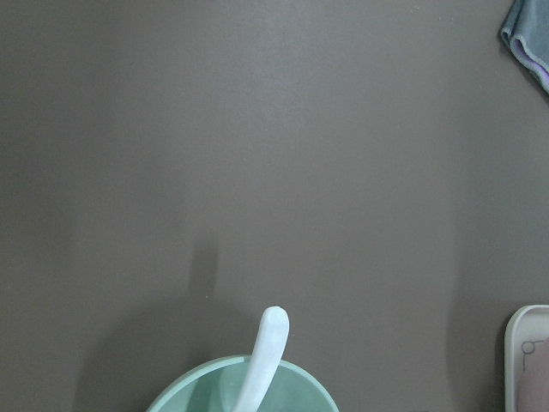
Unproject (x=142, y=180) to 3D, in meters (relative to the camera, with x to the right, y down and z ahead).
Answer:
(-0.088, -0.018, 0.265)

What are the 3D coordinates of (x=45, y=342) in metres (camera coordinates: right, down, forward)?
(-0.136, 0.079, 0.235)

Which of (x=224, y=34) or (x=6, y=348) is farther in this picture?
(x=224, y=34)

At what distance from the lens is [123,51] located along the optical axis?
26.8 centimetres

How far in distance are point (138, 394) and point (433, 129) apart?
0.320 metres

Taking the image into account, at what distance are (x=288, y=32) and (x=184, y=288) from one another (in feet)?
0.697

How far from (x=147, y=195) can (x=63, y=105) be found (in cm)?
7.6

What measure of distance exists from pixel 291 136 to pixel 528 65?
0.941 ft

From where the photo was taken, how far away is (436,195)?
35.9 cm

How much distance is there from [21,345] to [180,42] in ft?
0.720

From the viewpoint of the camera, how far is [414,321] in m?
0.338

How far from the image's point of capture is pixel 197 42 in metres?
0.288

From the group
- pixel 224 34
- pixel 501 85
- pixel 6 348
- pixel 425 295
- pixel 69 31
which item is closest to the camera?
pixel 6 348

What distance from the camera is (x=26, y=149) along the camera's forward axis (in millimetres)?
241

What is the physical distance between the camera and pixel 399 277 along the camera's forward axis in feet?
1.103

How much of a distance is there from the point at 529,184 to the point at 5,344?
46.4 cm

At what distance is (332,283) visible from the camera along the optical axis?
0.311 m

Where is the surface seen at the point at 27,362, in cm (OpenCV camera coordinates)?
(-14.4, 9.0, 23.1)

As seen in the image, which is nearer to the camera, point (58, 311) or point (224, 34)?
point (58, 311)

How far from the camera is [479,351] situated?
362mm

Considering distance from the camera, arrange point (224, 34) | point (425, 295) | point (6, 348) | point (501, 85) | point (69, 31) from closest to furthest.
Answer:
point (6, 348) < point (69, 31) < point (224, 34) < point (425, 295) < point (501, 85)

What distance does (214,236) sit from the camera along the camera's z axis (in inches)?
11.02

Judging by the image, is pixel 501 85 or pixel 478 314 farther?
pixel 501 85
